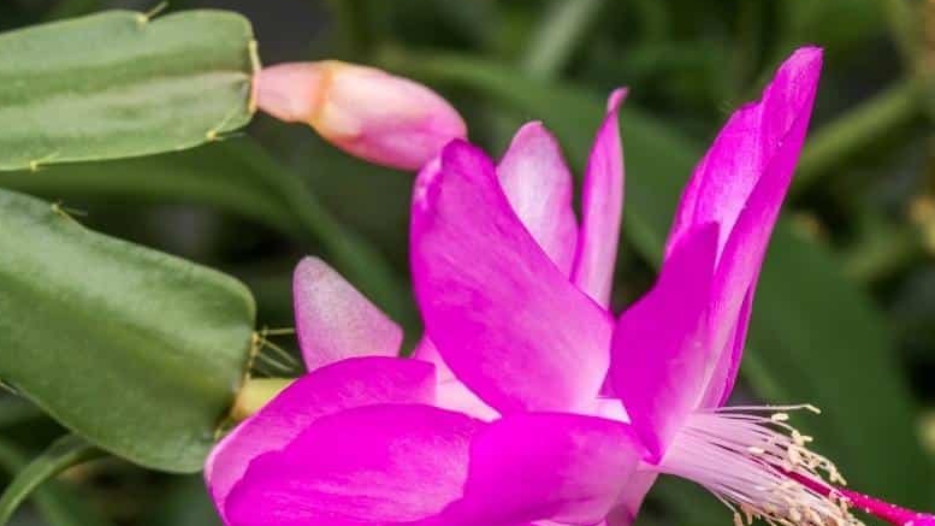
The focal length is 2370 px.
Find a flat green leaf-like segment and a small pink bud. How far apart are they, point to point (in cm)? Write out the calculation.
Flat green leaf-like segment: pixel (52, 93), depth ≈ 22.0 cm
Small pink bud: pixel (360, 111), depth ≈ 22.1 cm
Difference across the image ≈ 2.9 cm
Depth difference = 22.1 − 22.0 = 0.1 cm
Straight-line distance = √(difference across the image² + depth difference²) = √(2.9² + 0.1²) = 2.9 cm
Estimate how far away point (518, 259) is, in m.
0.187
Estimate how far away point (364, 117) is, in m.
0.221
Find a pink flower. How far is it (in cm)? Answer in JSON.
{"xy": [515, 418], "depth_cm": 18.2}
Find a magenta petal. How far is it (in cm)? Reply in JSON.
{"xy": [747, 200], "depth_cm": 18.9}
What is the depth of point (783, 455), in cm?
21.3
